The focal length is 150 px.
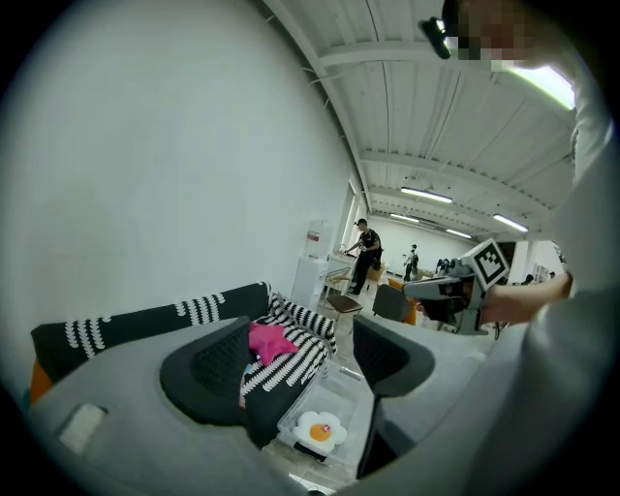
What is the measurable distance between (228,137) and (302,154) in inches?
32.24

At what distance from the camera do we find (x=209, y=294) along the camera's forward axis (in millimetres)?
813

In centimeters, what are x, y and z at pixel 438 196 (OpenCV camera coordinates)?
(280.4, -106.4, 244.7)

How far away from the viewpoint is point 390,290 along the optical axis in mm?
1449

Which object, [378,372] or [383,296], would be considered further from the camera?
[383,296]

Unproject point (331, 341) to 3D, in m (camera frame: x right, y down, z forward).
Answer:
(0.182, 0.742, 1.000)

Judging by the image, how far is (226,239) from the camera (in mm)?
855

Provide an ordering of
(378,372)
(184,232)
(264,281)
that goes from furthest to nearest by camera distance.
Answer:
1. (264,281)
2. (184,232)
3. (378,372)

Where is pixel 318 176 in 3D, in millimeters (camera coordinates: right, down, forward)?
(124, -848, 1702)

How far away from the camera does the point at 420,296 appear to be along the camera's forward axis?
223 millimetres

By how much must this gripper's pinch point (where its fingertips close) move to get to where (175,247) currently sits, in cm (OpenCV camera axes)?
(-67.4, -4.3, 47.8)

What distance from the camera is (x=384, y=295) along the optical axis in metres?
1.539

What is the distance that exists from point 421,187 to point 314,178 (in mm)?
3271

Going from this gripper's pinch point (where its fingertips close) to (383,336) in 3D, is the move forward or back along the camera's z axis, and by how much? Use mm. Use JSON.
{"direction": "back", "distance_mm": 47}

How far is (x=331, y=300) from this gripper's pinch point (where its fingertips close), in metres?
1.762

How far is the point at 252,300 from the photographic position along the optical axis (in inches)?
42.29

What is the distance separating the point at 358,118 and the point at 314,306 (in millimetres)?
2797

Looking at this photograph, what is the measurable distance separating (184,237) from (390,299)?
1.892m

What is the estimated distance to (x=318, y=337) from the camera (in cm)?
103.4

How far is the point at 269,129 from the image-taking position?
0.885 m

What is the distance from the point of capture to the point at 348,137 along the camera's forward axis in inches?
75.67

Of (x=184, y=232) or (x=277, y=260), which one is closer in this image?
(x=184, y=232)

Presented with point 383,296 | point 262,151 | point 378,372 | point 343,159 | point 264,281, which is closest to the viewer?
point 378,372

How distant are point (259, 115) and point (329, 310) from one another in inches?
91.48

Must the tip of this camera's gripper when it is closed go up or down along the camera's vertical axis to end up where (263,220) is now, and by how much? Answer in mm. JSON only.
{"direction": "up", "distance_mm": 249}

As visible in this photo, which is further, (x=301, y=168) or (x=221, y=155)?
(x=301, y=168)

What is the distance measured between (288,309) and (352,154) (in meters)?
3.069
